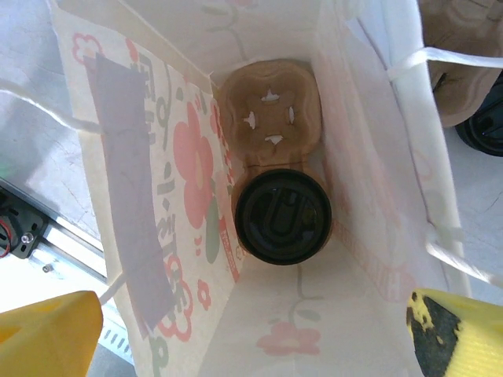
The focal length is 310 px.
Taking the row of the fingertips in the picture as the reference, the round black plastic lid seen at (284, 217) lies above it.
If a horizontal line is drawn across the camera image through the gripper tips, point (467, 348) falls below it.
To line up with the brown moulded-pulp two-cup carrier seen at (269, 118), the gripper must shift right.
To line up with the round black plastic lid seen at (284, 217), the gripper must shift right.
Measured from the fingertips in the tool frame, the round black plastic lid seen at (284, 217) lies 3.0 cm to the right, 7.0 cm down and 16.7 cm forward.
